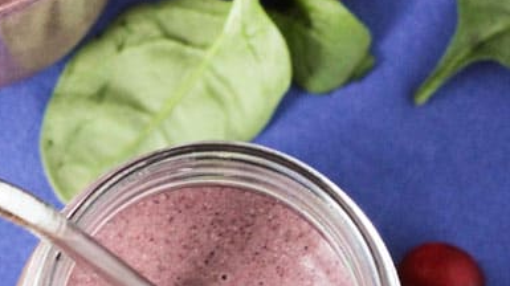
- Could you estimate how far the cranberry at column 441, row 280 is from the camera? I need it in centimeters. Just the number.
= 63.3
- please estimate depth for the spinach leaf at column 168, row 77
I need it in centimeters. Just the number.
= 64.2
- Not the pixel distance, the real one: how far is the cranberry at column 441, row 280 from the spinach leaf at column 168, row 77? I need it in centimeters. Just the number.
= 8.0
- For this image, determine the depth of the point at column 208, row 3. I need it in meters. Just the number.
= 0.647
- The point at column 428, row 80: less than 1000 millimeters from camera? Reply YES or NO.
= YES.
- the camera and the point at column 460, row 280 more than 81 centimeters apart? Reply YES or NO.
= NO.
